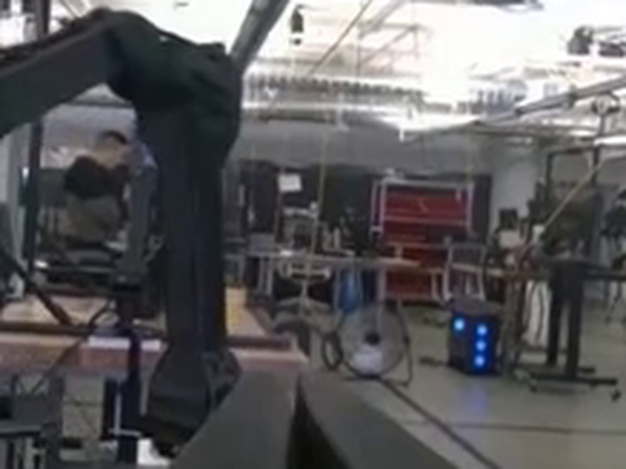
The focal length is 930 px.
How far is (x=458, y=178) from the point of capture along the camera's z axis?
16.315 ft

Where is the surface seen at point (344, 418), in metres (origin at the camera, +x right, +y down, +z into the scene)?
(0.003, 0.018, 0.092)

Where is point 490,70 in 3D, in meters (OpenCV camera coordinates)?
(0.896, -0.851, 5.021)

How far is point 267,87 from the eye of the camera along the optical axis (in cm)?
490.3

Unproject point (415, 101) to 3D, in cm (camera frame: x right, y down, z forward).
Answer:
(51.7, -69.5, 502.2)

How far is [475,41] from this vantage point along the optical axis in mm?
4978

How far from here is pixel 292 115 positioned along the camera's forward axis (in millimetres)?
4940

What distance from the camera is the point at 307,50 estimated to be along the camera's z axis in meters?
4.905

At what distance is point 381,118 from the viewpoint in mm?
5013

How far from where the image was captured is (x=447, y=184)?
493.5 cm

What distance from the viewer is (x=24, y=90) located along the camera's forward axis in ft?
1.855

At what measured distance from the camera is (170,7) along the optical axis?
4.792m

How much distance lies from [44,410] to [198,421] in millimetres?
202
